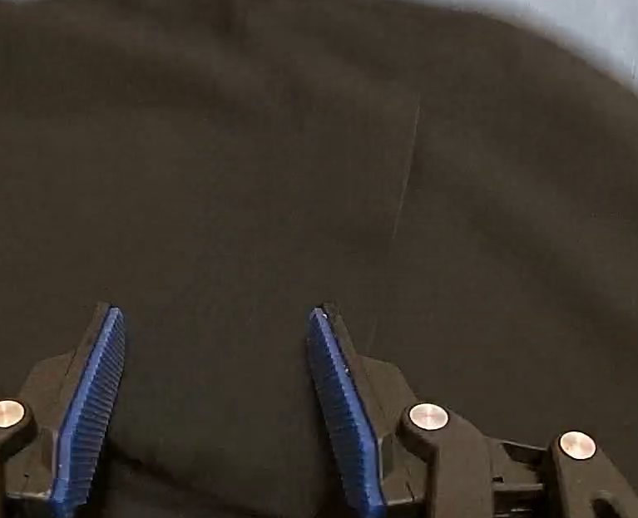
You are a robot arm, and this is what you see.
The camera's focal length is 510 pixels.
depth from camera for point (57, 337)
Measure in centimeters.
About 13.7 cm

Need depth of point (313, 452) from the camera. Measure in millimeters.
About 129 mm

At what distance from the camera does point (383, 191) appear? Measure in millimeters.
About 168 mm

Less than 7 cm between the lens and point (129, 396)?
No

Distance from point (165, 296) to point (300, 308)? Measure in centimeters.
About 4.0 cm

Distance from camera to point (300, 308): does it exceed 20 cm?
No

